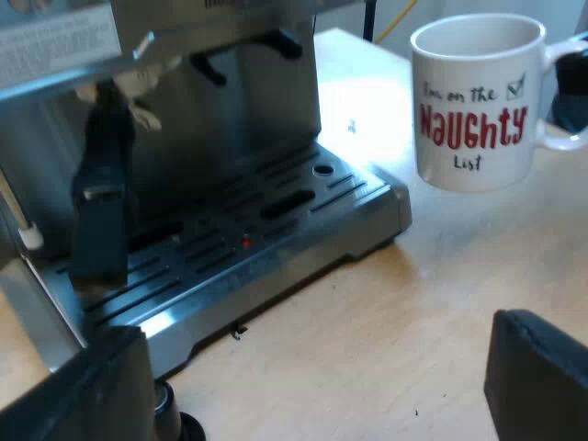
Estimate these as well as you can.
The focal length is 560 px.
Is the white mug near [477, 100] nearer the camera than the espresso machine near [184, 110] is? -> Yep
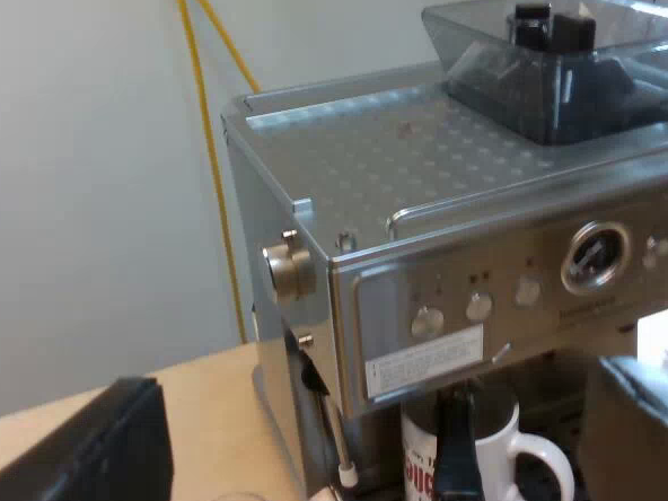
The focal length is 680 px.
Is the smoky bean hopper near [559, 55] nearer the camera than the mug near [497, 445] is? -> Yep
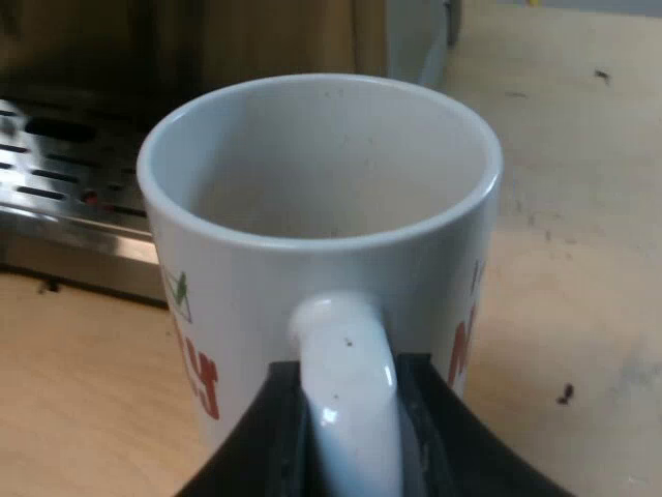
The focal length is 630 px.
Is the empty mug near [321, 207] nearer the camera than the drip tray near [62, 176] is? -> Yep
